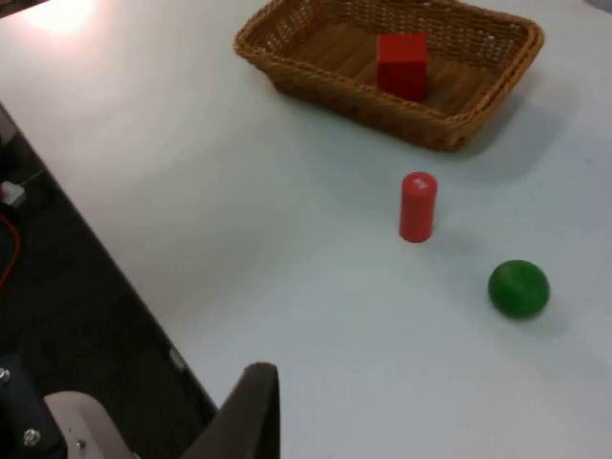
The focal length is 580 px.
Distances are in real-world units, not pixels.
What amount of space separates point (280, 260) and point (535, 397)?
0.226 meters

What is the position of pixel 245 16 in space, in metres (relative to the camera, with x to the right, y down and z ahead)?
(-0.080, -0.307, 0.783)

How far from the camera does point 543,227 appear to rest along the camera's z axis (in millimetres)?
513

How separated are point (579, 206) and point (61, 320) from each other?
1.264m

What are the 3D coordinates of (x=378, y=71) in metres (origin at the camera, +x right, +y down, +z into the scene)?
(0.074, -0.177, 0.592)

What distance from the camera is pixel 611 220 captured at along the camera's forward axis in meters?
0.513

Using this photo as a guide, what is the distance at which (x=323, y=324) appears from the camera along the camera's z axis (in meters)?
0.462

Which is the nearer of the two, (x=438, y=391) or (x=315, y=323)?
(x=438, y=391)

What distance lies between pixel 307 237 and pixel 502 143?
0.226 metres

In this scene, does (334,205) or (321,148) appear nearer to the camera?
(334,205)

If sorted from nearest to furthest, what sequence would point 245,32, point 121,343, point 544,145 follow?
point 544,145 < point 245,32 < point 121,343

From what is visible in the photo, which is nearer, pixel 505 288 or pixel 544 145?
pixel 505 288

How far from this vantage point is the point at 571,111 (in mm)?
613

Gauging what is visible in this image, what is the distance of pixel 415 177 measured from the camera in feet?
1.553

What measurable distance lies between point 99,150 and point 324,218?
0.854 ft

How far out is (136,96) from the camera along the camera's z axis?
68.0 centimetres

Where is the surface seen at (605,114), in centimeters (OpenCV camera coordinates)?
(31.0, -13.6, 60.6)

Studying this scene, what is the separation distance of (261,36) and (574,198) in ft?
1.247

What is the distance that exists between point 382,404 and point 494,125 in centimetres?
33.4

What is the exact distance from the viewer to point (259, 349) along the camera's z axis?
0.451 meters

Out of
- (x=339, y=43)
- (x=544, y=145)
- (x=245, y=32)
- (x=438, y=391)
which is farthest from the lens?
(x=339, y=43)

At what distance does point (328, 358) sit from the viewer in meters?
0.442

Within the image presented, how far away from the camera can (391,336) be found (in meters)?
0.451
